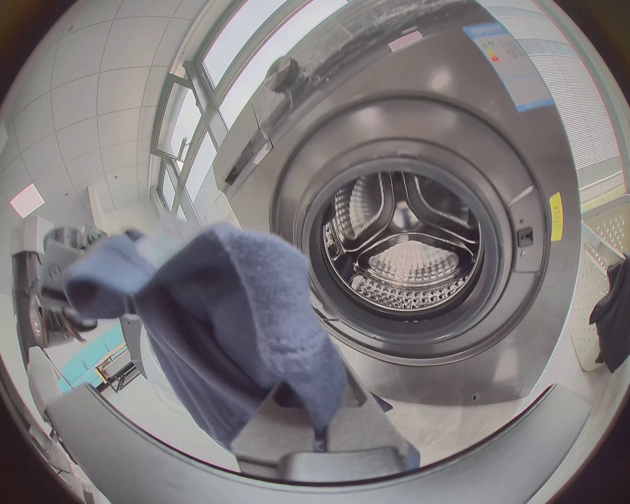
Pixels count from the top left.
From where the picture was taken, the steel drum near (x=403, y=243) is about 0.492 m away.
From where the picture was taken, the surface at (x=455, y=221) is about 0.379 m away.
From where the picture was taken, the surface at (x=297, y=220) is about 0.301 m away.
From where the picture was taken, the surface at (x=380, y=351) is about 0.329 m away.
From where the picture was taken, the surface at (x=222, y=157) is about 0.321 m away.
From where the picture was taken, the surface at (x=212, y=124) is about 1.174 m away.
